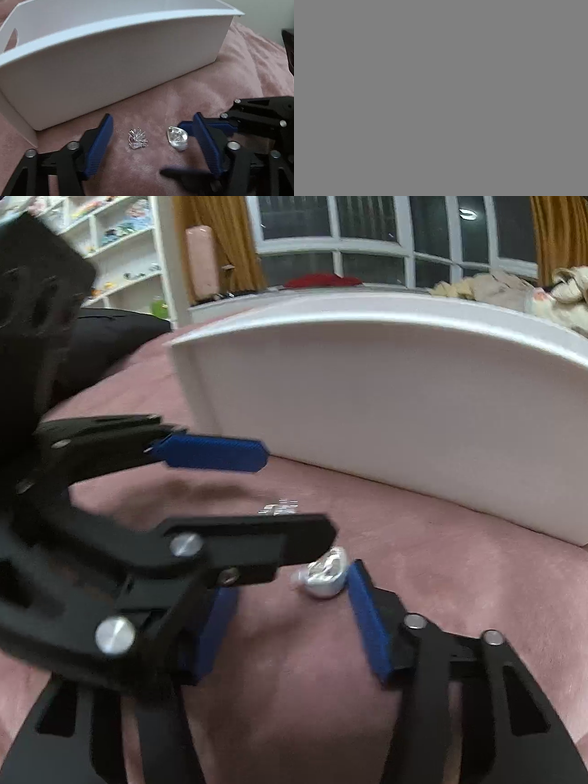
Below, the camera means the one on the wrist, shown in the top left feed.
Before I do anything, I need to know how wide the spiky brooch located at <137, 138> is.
0.016 metres

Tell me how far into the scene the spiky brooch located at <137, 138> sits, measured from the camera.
0.134 metres

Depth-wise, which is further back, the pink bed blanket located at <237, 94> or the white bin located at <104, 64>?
the pink bed blanket

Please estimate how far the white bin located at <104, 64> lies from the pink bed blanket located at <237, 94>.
0.171 metres

